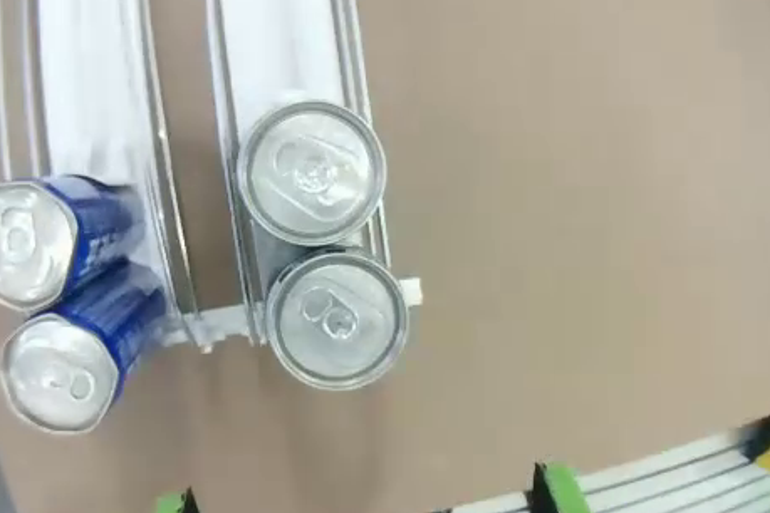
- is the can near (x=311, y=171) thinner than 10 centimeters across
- yes
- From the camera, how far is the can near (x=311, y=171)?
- About 22.1 centimeters.
